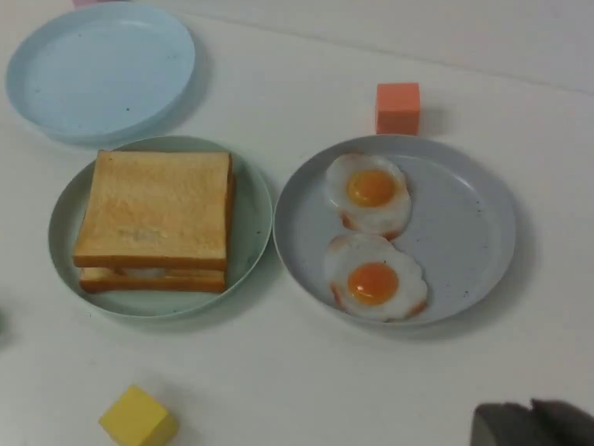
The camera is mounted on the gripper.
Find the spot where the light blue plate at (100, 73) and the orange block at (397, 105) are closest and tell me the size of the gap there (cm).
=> 18.5
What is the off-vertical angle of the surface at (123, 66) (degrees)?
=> 89
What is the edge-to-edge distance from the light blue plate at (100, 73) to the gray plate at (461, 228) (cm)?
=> 14.3
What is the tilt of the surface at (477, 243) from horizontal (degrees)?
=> 2
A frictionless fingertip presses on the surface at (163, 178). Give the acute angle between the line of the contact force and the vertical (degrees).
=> 6
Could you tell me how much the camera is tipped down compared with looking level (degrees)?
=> 54
